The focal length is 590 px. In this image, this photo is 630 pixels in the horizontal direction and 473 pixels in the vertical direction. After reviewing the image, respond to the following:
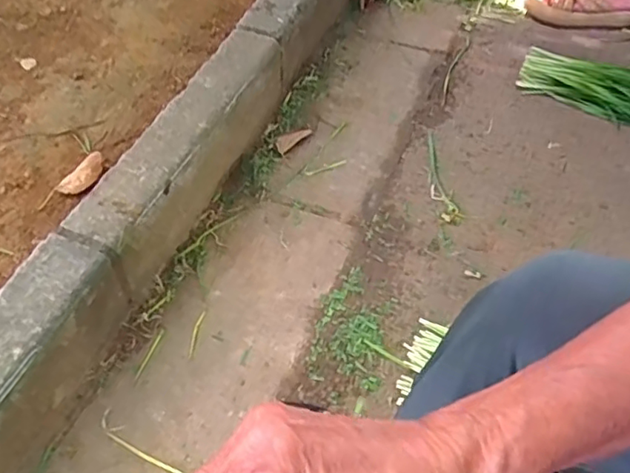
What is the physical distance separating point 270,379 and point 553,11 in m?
1.003

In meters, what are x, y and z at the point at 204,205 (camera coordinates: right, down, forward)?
(-0.175, -0.049, 0.932)

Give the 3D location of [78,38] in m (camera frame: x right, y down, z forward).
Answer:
(-0.480, -0.403, 1.201)

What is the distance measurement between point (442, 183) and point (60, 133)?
658mm

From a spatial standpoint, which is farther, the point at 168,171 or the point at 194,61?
the point at 194,61

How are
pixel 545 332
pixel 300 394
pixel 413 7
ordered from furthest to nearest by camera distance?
pixel 413 7, pixel 300 394, pixel 545 332

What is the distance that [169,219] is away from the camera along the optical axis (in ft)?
2.760

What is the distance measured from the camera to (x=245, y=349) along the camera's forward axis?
789mm

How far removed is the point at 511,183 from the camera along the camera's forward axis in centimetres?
97.7

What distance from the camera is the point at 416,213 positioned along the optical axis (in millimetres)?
941

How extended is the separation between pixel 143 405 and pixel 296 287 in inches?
10.16

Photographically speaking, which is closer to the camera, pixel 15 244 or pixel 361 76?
pixel 15 244

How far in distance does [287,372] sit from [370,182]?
1.196 feet

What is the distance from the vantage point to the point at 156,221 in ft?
2.631

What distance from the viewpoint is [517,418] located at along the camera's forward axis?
20.8 centimetres

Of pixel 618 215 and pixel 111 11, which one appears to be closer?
pixel 618 215

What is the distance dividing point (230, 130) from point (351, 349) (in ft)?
1.298

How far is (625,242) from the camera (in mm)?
909

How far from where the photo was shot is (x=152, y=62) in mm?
1139

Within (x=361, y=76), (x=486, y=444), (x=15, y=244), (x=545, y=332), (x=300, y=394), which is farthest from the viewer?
(x=361, y=76)

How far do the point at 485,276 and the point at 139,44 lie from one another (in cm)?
81.1

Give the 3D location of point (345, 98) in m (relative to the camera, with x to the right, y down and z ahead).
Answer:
(0.058, -0.260, 1.118)

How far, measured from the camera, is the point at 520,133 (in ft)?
3.459
